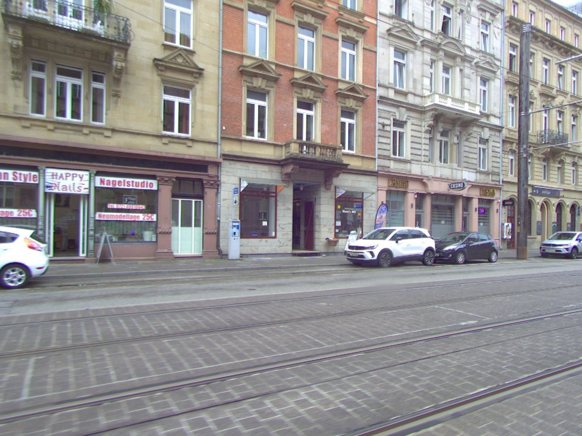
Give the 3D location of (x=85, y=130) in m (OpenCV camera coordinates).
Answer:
(-7.48, -3.08, 14.05)

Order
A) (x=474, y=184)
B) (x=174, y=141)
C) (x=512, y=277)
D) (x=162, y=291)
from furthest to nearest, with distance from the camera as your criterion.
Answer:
(x=474, y=184) → (x=174, y=141) → (x=512, y=277) → (x=162, y=291)

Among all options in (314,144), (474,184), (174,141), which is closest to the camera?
(174,141)

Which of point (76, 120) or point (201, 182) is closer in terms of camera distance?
point (76, 120)

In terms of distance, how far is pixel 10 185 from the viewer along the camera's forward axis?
17.5 m

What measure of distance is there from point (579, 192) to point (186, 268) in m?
34.8

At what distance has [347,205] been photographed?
2240cm

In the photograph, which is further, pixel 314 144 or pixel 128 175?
pixel 314 144

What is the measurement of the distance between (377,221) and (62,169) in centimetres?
1470

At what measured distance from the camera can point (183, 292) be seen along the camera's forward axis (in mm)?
8471

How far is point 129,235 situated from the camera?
15113 millimetres

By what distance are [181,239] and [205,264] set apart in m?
2.73

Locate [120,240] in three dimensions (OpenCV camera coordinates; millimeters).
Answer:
(-6540, 816, 14776)

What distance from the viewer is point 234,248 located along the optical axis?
53.2ft

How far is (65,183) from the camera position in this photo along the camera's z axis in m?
13.7

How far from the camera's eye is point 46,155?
1333cm

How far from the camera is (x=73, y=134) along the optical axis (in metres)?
13.9

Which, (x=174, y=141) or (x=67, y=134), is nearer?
(x=67, y=134)

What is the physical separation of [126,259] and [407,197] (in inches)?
610

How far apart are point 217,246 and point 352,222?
8192 mm

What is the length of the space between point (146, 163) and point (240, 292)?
873 cm

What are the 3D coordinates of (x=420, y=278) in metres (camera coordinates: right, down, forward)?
(3.54, 1.60, 10.66)

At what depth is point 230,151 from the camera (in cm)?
1677
